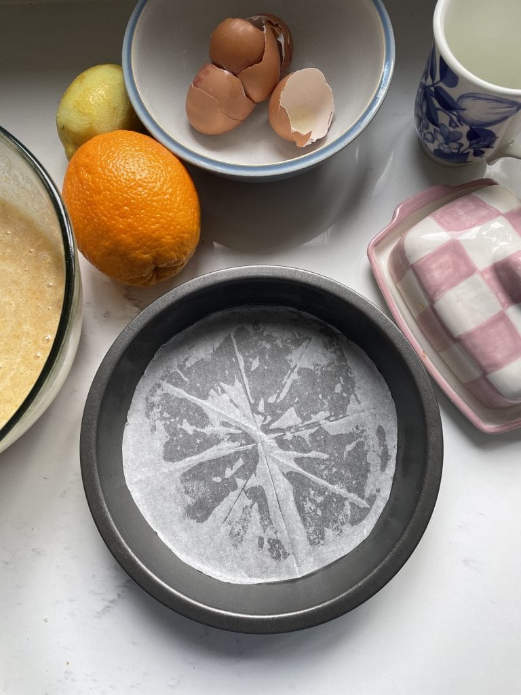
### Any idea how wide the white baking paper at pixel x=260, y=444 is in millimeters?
173 mm.

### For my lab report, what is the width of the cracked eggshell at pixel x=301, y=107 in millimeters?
40 mm.

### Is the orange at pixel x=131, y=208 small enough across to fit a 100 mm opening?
Yes.

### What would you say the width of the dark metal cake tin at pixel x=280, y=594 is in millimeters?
218 mm.

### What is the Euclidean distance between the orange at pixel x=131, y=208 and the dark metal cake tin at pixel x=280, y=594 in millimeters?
245 mm.

